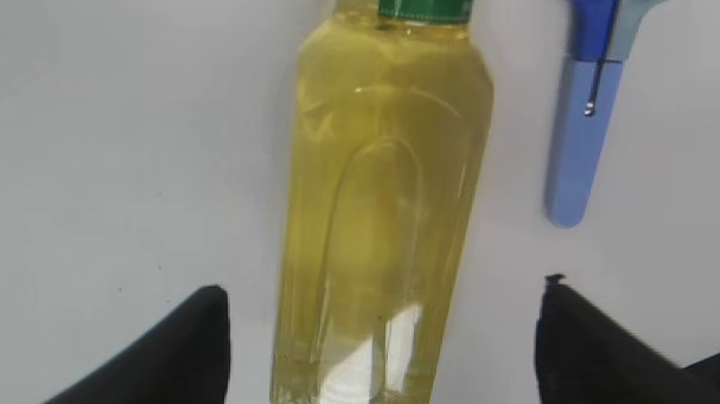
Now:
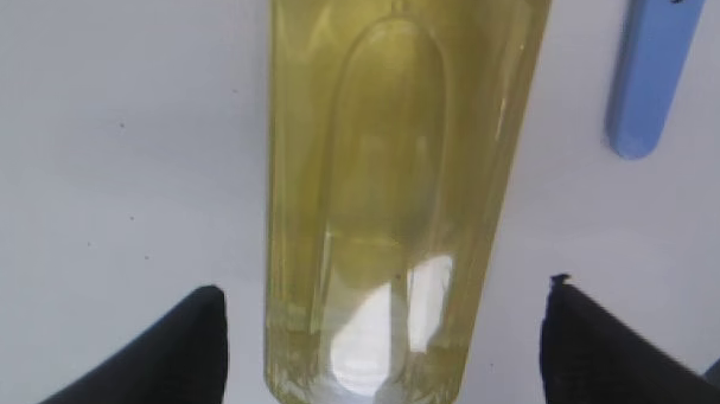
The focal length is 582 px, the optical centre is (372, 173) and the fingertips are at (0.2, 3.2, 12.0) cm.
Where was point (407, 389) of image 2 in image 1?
out of view
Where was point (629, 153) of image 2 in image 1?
[562, 223]
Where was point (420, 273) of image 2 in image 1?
[397, 316]
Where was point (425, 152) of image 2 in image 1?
[401, 228]
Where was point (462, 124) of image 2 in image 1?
[427, 206]
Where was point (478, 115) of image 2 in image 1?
[439, 199]
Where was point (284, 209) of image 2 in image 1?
[296, 266]
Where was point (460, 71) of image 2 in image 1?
[426, 169]
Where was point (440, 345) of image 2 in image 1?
[412, 373]
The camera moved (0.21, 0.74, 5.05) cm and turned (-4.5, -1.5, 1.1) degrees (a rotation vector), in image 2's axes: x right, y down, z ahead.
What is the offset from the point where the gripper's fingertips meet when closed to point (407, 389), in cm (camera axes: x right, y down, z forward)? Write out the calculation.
Match in image 1: out of view, so can't triangulate
Depth by eye ≈ 16.3 cm
Right of the camera = (x - centre x) * depth / focal length = (407 - 372) * 16.3 / 582 = 1.0 cm
Down from the camera = (y - centre y) * depth / focal length = (389 - 173) * 16.3 / 582 = 6.0 cm
Offset = (right, down, depth) - fingertips = (1.0, 6.0, 16.3) - (0.2, 3.2, 12.0) = (0.8, 2.8, 4.3) cm
Between the fingers? no
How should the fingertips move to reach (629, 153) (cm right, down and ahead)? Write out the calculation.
Match in image 1: (562, 223)
Lens distortion: small
Corrected for the turn = (562, 223) rotated by (4.5, 1.5, -1.1) degrees = (579, 174)
Parallax in x = 579 - 629 = -50 px
Pixels from centre = 579 - 372 = 207 px
Depth = (focal length * move right - pixels from centre * move ahead) / parallax = (582 * 0.21 - 207 * 5.05) / (-50) = (122.22 - 1045.35) / (-50) = -923.13 / (-50) = 18.5 cm
Right of the camera = (x - centre x) * depth / focal length = (629 - 372) * 18.5 / 582 = 8.2 cm
Down from the camera = (y - centre y) * depth / focal length = (153 - 173) * 18.5 / 582 = -0.6 cm
Offset = (right, down, depth) - fingertips = (8.2, -0.6, 18.5) - (0.2, 3.2, 12.0) = (8.0, -3.8, 6.5) cm
Between the fingers? no
